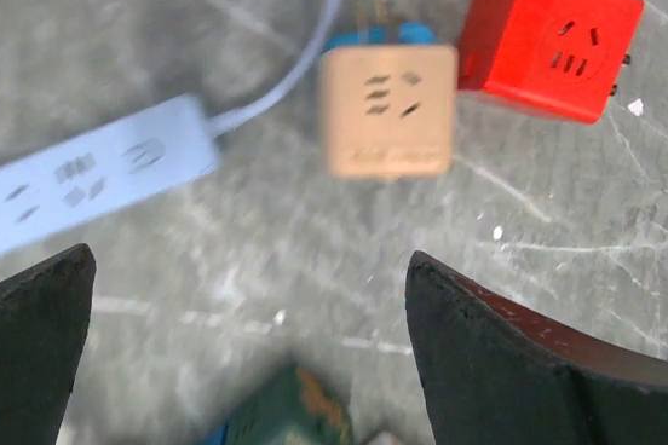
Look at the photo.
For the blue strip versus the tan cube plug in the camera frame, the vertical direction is down.
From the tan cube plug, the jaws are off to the left as seen in the photo.
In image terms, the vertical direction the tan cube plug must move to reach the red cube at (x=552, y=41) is up.
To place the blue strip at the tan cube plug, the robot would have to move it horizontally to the right in the image.
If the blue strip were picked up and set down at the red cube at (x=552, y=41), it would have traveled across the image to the right.
